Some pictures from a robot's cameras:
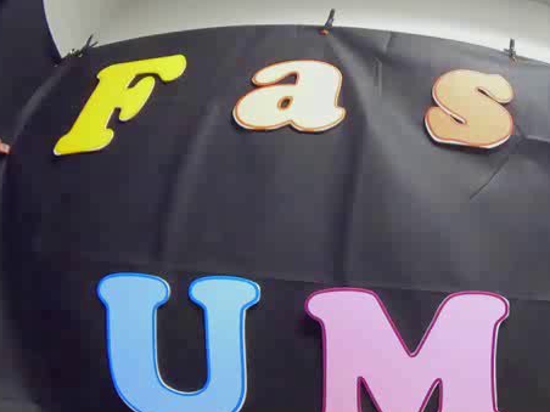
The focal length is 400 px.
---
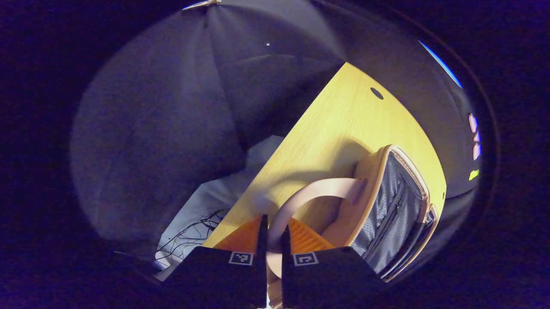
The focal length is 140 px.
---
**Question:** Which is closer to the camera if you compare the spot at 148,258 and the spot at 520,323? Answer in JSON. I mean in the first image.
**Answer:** {"estimate": "spot at 520,323"}

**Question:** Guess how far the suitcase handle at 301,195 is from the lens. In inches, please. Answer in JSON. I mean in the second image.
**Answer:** {"estimate_in": 4.7}

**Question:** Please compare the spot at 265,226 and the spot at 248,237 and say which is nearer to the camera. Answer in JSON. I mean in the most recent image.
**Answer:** {"estimate": "spot at 248,237"}

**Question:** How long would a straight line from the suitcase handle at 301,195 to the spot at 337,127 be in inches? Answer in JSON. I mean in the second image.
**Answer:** {"estimate_in": 6.2}

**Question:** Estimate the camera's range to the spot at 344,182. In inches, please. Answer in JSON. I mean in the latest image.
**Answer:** {"estimate_in": 5.1}

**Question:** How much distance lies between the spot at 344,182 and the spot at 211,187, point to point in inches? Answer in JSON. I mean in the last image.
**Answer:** {"estimate_in": 29.7}

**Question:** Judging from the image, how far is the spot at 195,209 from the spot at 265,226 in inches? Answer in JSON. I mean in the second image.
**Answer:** {"estimate_in": 31.3}

